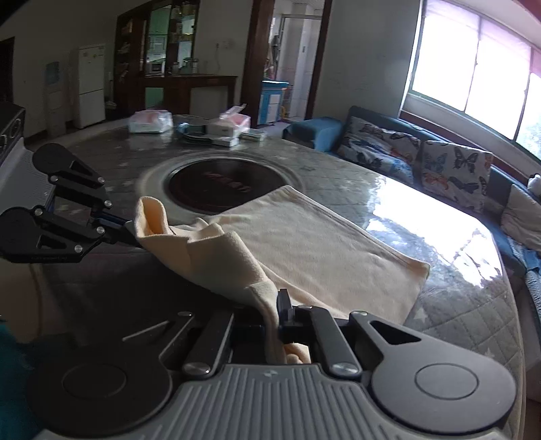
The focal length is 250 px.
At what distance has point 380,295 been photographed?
27.3cm

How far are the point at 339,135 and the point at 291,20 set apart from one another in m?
3.151

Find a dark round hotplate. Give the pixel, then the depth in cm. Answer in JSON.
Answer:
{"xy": [223, 186], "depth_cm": 44.4}

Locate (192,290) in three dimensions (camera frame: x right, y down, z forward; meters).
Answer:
(-0.082, 0.059, 0.249)

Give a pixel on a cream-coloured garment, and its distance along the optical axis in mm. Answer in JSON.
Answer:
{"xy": [321, 244], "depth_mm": 333}

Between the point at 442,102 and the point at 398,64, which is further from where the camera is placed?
the point at 442,102

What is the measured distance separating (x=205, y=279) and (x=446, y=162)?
77.42 inches

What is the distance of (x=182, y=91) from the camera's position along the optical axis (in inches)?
75.91

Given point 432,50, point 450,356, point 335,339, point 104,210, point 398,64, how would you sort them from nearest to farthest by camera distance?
1. point 450,356
2. point 335,339
3. point 104,210
4. point 398,64
5. point 432,50

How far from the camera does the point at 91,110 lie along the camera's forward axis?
2863 millimetres

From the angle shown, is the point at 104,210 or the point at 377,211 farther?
the point at 377,211

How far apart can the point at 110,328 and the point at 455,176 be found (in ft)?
6.720

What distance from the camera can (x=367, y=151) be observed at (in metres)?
1.600

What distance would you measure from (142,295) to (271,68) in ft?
13.761

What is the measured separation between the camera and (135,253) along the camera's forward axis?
0.275m

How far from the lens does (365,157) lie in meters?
1.585

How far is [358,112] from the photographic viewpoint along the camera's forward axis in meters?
1.800

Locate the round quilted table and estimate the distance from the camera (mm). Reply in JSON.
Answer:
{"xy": [456, 305], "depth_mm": 271}

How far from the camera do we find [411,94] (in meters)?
2.003

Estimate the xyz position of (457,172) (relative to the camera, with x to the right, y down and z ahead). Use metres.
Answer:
(1.384, -0.458, 1.449)
